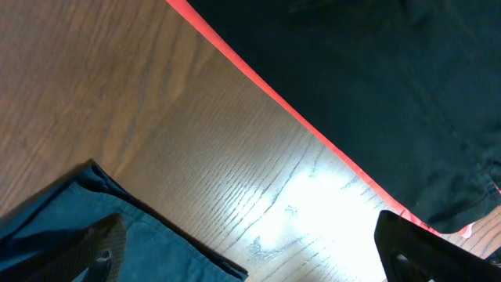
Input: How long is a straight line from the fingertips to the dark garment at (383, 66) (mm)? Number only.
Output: 247
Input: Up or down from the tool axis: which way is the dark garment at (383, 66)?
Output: up
